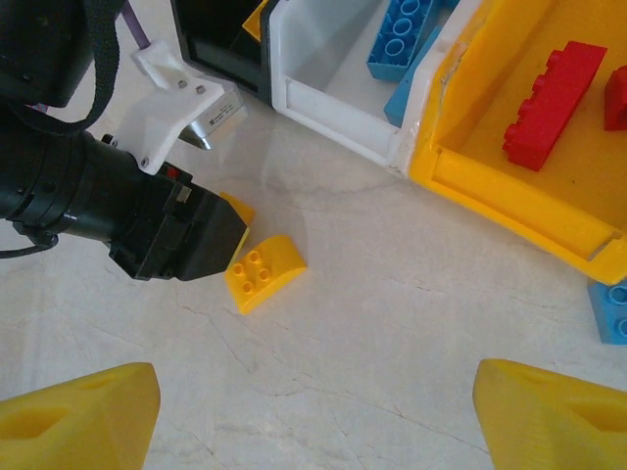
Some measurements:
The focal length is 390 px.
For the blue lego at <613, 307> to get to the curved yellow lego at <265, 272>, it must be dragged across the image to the left.
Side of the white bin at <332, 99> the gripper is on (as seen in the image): left
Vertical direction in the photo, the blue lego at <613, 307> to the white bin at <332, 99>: up.
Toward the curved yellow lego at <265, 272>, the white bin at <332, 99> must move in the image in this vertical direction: down.
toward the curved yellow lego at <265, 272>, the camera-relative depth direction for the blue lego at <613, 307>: farther
